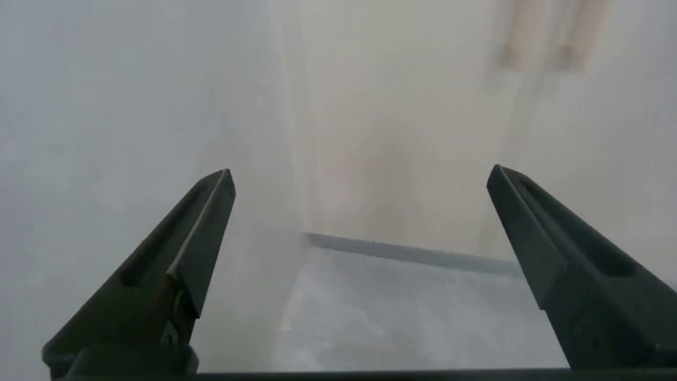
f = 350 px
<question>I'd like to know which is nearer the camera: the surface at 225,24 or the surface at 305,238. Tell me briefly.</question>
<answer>I'd say the surface at 225,24.</answer>
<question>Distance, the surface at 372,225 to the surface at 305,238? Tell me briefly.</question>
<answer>Roughly 18.4 cm.</answer>
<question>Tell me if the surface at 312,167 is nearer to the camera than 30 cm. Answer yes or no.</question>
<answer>No</answer>
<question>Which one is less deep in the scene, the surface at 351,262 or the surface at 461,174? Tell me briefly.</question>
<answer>the surface at 461,174</answer>
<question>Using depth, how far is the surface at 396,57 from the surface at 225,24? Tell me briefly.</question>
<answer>That's roughly 27.6 cm.</answer>
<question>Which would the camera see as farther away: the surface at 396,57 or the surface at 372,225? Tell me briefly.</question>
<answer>The surface at 372,225 is further.</answer>
